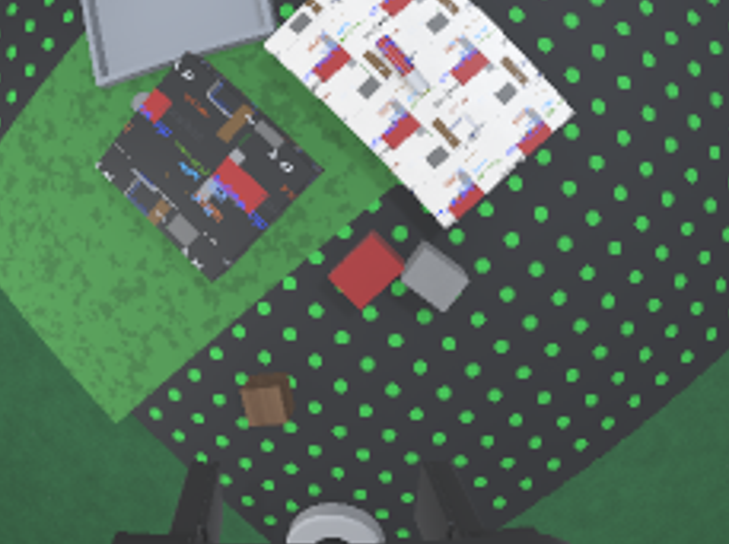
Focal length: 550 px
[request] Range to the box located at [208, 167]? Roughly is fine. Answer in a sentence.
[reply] It's 36 cm away.
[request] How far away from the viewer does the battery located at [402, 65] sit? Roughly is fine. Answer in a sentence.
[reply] The battery located at [402, 65] sits about 34 cm away.
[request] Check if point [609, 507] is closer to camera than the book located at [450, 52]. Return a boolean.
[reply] False
